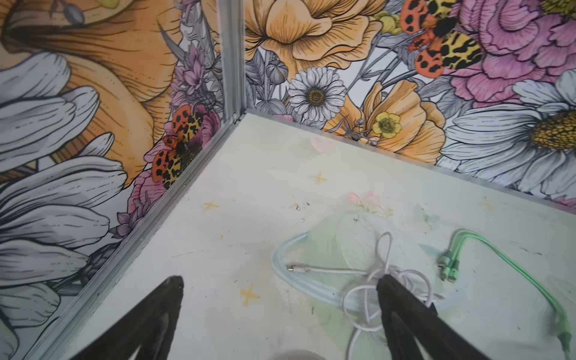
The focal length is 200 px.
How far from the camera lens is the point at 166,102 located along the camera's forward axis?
0.313m

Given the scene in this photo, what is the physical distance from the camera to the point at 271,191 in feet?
1.142

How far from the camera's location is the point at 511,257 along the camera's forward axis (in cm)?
32.2

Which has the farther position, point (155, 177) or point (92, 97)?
point (155, 177)

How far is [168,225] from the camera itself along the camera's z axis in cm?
28.8

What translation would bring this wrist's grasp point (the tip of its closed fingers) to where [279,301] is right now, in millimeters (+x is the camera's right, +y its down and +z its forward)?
(0, 95, 152)

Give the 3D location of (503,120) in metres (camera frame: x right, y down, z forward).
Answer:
(0.413, -0.091, 0.374)

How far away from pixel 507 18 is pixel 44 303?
26.93 inches

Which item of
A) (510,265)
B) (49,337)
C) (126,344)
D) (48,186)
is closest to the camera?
(126,344)

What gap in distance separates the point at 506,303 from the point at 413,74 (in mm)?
356

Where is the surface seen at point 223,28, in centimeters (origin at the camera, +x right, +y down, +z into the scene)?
(-11.0, -26.0, 38.9)

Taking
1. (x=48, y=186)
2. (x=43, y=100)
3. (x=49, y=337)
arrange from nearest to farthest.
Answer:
(x=43, y=100) < (x=48, y=186) < (x=49, y=337)

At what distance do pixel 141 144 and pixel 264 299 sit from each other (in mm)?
258

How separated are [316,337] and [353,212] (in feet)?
0.586

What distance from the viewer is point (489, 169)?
0.440 m

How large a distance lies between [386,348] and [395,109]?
38.5 centimetres

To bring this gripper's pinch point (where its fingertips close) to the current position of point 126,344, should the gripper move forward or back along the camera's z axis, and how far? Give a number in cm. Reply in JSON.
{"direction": "back", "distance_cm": 3.1}

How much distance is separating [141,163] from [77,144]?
9.1 centimetres

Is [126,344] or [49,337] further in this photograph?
[49,337]

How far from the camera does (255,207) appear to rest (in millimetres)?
326

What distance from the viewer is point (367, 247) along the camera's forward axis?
30.3 cm

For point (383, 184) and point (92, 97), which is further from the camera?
point (383, 184)

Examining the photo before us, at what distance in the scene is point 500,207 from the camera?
1.269 ft

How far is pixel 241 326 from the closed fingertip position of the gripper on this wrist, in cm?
17.7

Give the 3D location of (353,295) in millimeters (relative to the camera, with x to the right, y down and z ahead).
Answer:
(93, 146, 259)

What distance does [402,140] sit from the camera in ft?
1.511

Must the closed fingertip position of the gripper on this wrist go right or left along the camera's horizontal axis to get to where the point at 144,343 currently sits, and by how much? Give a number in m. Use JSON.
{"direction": "left", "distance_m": 0.048}
